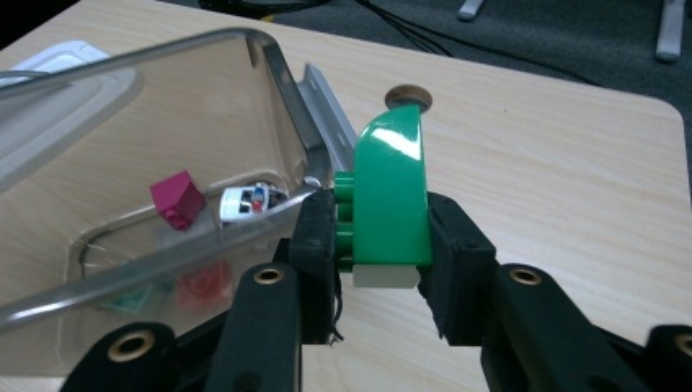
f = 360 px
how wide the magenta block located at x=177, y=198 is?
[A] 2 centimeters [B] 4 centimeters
[B]

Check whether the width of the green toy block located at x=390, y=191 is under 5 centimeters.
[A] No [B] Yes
[B]

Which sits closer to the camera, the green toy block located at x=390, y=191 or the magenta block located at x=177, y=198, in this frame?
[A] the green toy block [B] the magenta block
[A]

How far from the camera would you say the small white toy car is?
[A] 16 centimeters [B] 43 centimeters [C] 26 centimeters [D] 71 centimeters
[C]

